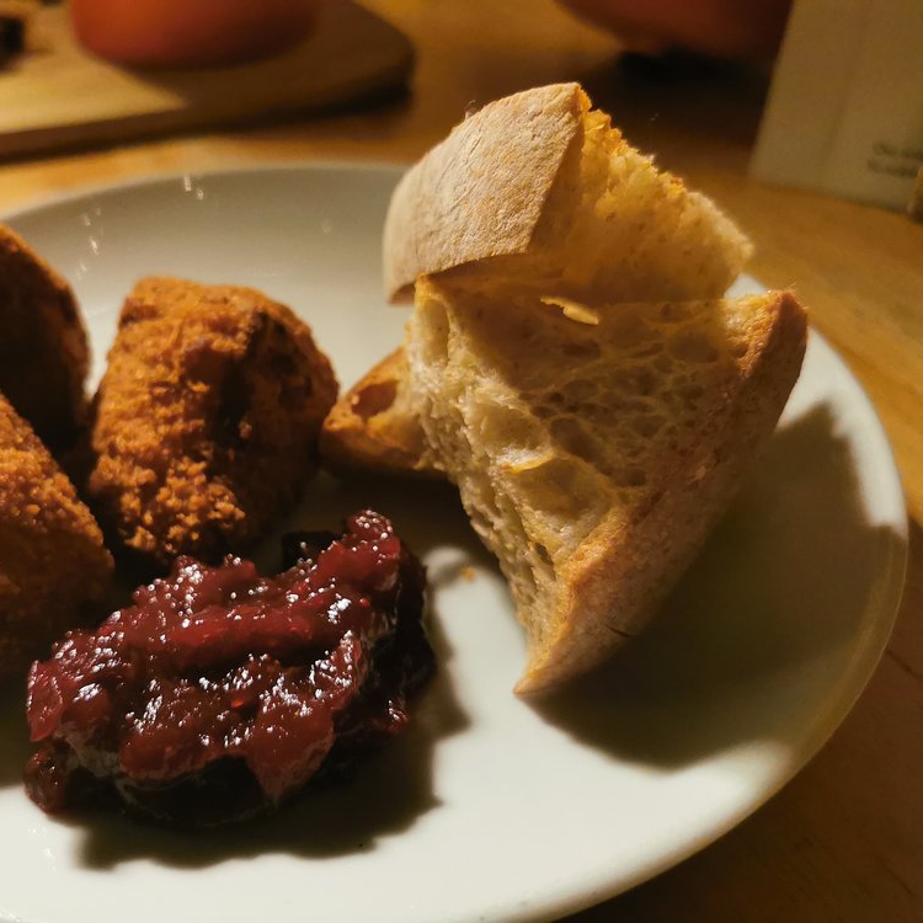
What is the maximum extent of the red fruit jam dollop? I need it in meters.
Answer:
0.058
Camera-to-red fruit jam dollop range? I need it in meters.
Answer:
0.198
